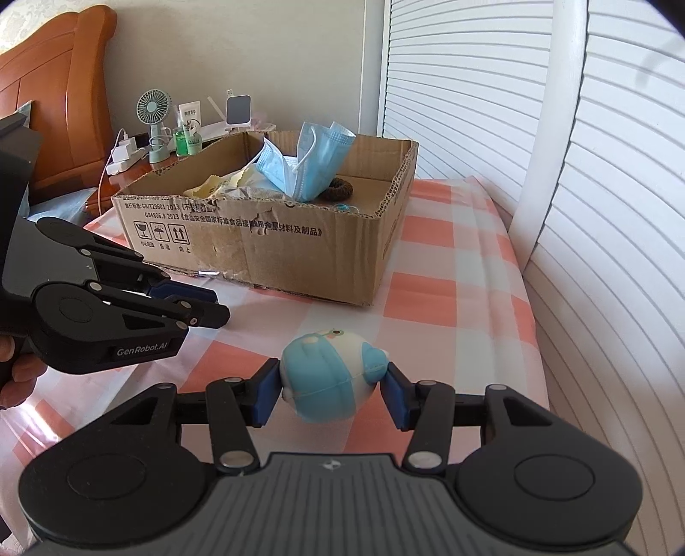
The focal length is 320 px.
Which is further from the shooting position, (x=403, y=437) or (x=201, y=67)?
(x=201, y=67)

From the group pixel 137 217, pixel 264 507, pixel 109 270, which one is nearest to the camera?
pixel 264 507

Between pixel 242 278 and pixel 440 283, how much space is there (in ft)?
0.543

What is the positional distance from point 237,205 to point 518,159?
0.377 m

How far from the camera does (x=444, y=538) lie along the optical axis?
1.53 inches

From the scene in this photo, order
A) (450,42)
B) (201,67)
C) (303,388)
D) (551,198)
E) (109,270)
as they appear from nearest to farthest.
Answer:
(303,388) → (109,270) → (551,198) → (450,42) → (201,67)

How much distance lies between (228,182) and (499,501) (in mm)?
368

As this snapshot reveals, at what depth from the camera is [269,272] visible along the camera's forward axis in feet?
0.785

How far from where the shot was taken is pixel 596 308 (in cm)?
22.8

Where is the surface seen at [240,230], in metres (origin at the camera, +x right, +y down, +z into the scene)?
(-0.067, -0.045, 0.220)

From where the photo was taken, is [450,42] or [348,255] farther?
[450,42]

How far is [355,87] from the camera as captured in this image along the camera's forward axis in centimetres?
87.6

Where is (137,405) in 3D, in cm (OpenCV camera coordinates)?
(-5.9, 3.4, 7.9)

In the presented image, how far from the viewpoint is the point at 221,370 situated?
199 mm

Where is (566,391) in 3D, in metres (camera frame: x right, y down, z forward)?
(0.253, 0.107, 0.267)

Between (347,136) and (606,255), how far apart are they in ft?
0.903

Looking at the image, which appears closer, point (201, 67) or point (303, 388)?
point (303, 388)

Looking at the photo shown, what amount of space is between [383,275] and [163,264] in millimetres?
206

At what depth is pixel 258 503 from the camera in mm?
48

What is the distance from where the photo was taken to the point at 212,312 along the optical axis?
0.202m

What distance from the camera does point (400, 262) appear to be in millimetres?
284

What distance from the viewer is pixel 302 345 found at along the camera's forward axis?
0.457 feet

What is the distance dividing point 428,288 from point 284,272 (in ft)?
0.387
